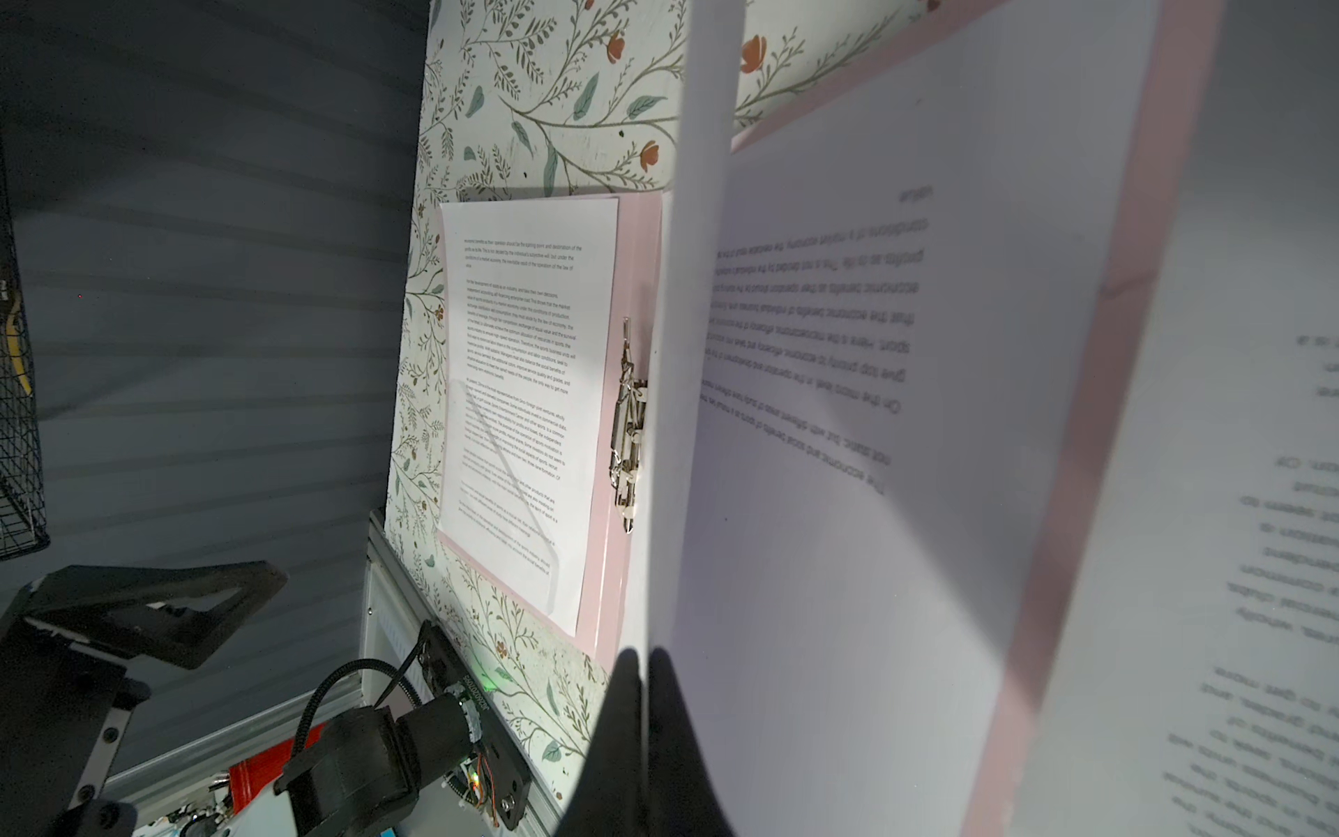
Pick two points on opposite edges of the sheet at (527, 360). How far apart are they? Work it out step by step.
Actual size ~ 30.0 cm
Opposite edges: (526, 599), (529, 200)
Size in the image = sqrt((529 - 526)**2 + (599 - 200)**2) = 399 px
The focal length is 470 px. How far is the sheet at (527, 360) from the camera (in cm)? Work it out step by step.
Depth = focal length * actual size / size in the image = 470 * 30.0 / 399 = 35.3 cm
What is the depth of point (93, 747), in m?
0.192
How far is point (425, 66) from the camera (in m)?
0.464
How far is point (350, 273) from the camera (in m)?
0.536
